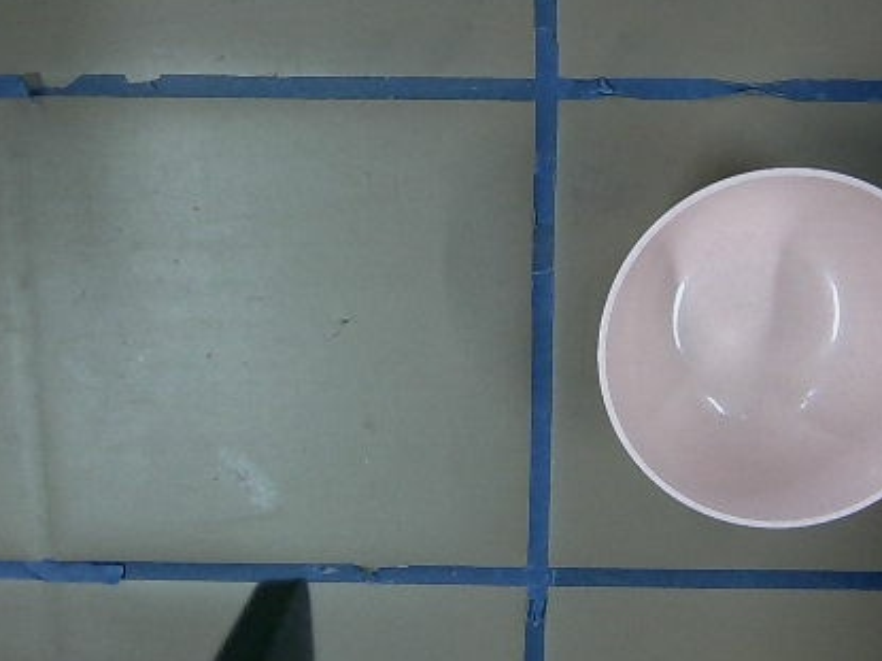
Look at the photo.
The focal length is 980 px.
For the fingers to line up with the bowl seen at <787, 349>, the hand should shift 10.6 centimeters to the right.
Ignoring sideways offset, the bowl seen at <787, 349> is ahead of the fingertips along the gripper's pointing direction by 29.8 centimeters.
